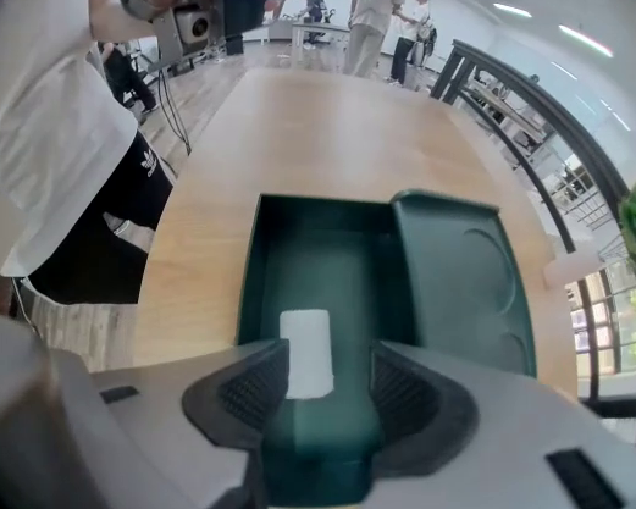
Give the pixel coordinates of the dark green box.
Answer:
[299,249]

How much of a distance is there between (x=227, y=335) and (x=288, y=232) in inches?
5.07

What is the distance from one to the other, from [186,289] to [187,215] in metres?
0.106

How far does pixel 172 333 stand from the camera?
154 millimetres

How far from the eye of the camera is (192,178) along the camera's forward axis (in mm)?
250

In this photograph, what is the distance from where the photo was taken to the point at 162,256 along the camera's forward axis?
7.47 inches

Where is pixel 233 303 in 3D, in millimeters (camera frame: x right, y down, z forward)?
(-88, 50, 179)

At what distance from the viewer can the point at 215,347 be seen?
0.155m

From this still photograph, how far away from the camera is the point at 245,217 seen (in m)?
0.228

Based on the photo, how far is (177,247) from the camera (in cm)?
19.8

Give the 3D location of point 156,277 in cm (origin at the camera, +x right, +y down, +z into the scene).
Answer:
(-19.0, 2.7, 17.7)

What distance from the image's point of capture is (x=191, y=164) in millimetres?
265

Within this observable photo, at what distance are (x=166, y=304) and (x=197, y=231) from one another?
96mm

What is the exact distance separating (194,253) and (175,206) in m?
0.091

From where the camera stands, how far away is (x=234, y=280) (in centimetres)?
19.1
